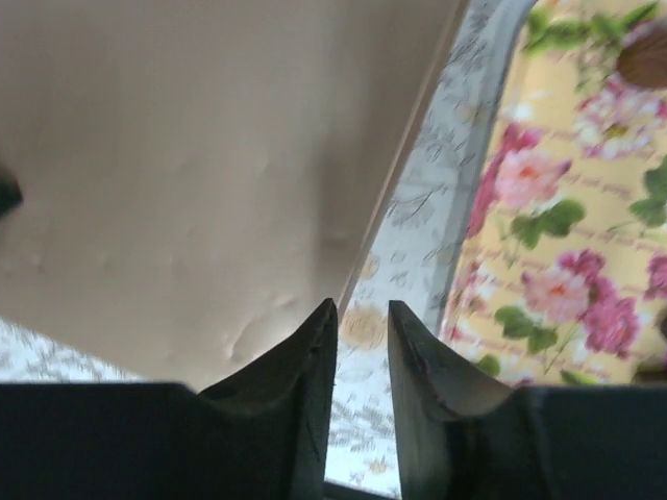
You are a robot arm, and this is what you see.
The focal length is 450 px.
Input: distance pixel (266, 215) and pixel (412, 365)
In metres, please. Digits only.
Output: 0.123
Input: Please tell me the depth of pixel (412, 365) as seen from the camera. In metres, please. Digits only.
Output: 0.092
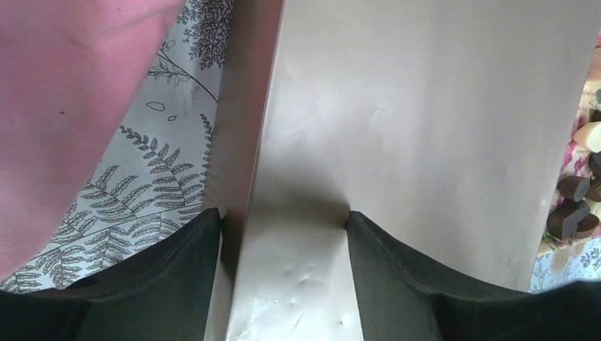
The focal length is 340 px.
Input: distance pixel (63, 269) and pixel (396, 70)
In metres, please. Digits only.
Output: 0.179
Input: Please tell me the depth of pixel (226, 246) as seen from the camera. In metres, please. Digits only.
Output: 0.141
